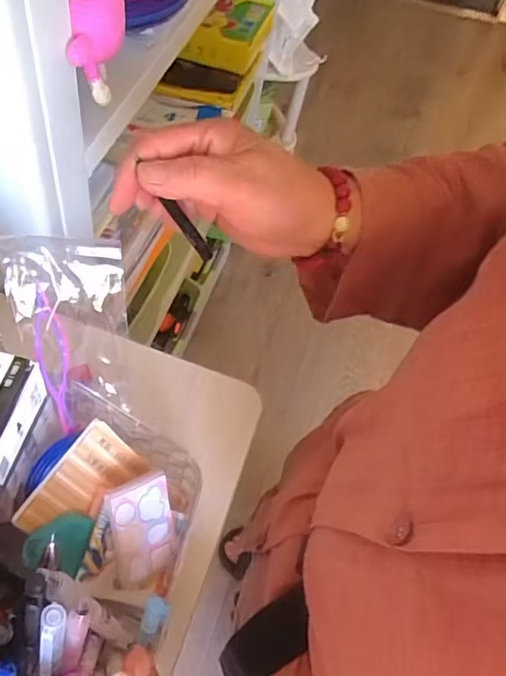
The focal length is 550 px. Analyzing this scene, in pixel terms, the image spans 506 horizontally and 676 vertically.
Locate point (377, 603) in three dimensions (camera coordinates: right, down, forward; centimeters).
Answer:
(4.8, 10.9, 23.9)

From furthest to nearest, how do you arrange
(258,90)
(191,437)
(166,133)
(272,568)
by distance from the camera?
(258,90) → (191,437) → (272,568) → (166,133)

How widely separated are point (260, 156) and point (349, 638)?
22.3cm

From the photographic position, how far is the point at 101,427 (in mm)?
325

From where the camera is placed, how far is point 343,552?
0.272m

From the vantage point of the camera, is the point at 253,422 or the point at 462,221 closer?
the point at 462,221

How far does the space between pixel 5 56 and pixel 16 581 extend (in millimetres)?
295

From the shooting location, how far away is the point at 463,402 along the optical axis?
0.236m

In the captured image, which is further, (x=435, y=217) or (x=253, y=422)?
(x=253, y=422)

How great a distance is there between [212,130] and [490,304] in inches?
6.00

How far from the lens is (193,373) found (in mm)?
459

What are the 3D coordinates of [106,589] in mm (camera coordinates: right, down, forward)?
(-91, 153, 325)

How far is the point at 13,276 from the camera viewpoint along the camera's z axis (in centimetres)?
25.6

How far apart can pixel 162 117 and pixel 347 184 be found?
67.4 cm

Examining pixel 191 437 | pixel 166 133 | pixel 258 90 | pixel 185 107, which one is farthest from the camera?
pixel 258 90

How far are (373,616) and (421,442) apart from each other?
0.074 m

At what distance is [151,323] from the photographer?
1.060 meters

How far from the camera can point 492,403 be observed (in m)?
0.224

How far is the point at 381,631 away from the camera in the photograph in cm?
23.1

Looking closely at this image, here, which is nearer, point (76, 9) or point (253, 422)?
point (76, 9)

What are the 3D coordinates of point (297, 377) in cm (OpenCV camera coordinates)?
(9.3, 9.6, 135.8)

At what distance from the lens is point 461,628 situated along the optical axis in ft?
0.667

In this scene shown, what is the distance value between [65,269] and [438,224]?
20.2 centimetres
